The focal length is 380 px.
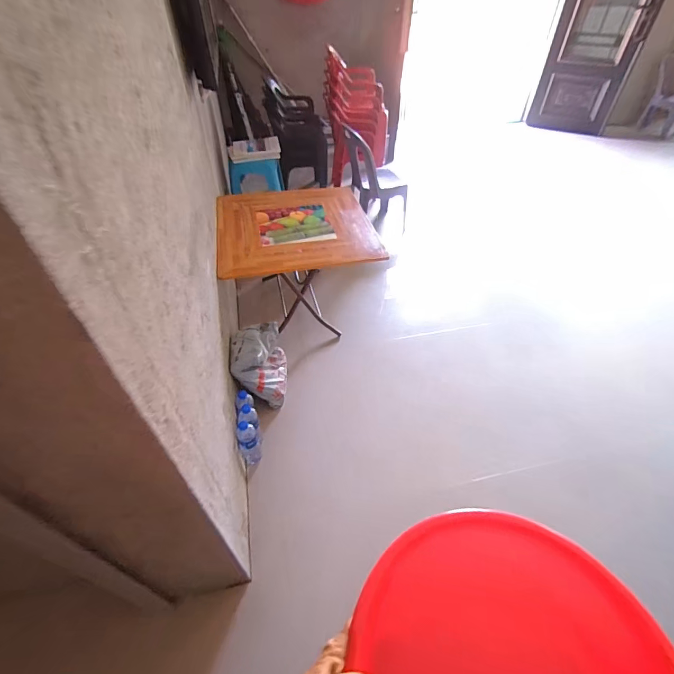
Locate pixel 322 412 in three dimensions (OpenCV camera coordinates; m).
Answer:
(-0.062, 0.332, 1.654)

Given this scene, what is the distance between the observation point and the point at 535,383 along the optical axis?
1.681m

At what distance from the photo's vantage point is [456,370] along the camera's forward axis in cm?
177.2

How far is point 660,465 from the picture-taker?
1.354 m

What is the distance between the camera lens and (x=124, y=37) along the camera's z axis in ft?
2.283

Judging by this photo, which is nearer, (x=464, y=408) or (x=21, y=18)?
(x=21, y=18)

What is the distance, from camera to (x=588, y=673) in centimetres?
34.0

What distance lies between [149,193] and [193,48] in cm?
105.4

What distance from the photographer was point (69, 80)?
1.425ft

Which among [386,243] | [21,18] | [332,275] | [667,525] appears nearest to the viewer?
[21,18]

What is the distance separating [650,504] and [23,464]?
1817 millimetres

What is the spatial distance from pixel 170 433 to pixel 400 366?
4.364ft

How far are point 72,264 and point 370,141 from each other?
100.92 inches

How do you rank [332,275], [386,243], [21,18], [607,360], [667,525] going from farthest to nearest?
[386,243], [332,275], [607,360], [667,525], [21,18]

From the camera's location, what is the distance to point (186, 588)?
3.473 ft

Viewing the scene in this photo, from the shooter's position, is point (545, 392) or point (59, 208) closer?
point (59, 208)

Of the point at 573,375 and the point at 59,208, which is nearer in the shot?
the point at 59,208

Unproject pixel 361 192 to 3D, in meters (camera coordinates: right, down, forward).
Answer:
(0.155, -0.910, 2.362)

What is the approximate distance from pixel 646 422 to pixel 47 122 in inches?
74.24

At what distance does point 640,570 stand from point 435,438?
801 mm

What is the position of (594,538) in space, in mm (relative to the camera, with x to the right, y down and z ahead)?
(959, 748, 1396)

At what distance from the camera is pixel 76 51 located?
1.518 ft

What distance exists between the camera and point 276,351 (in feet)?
5.508
